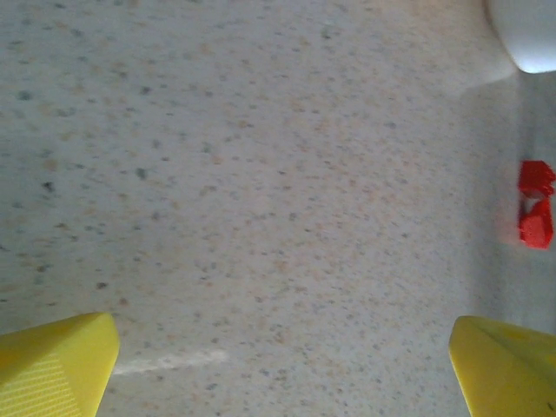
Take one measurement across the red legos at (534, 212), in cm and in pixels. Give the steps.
Physical size ≈ 10.0 cm
Edge pixels: (533, 247), (537, 160)
Apparent size = √((537 - 533)² + (247 - 160)²) = 87 px
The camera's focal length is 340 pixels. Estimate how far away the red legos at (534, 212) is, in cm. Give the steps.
Distance = focal length · physical size / apparent size = 340 · 10.0 / 87 = 39.1 cm
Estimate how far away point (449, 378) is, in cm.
29.3
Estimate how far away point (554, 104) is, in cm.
43.4
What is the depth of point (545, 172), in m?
0.36
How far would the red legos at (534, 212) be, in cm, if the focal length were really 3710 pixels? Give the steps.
Distance = focal length · physical size / apparent size = 3710 · 10.0 / 87 = 426.4 cm
